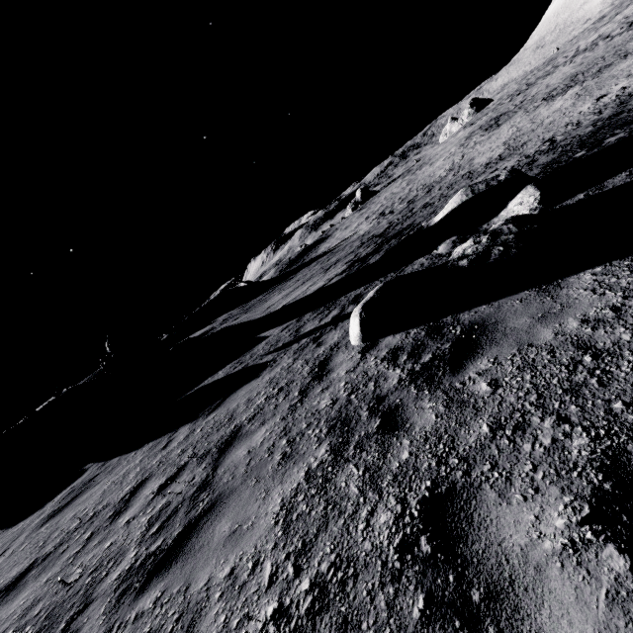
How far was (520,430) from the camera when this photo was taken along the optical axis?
98.0 inches

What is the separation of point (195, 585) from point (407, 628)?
2.16 m

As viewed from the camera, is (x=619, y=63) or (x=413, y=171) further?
(x=413, y=171)

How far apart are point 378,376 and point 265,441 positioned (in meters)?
1.92

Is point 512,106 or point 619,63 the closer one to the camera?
point 619,63

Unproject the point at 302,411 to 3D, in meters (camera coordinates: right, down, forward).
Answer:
(-0.22, 1.47, 4.87)

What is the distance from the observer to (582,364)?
274cm

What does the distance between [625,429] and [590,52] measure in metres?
63.2

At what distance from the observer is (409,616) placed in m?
1.82

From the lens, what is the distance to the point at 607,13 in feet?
258

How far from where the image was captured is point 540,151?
54.1 feet

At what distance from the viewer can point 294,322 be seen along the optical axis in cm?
1166

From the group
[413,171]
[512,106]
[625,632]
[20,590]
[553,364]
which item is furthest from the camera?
[413,171]

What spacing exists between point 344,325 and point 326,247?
5415 cm

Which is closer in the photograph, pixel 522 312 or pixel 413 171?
pixel 522 312

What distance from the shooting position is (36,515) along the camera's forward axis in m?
7.99

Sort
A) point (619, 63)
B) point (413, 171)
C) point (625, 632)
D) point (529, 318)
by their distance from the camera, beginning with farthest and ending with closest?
point (413, 171), point (619, 63), point (529, 318), point (625, 632)

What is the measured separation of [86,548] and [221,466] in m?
2.48

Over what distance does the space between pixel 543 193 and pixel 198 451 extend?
371 inches

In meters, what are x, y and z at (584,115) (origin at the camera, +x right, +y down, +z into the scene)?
(15.74, -11.84, 18.62)

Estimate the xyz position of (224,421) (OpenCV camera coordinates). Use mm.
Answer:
(-1880, 2141, 6434)

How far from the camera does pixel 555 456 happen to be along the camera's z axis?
2166 mm

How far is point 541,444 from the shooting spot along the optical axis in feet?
7.53
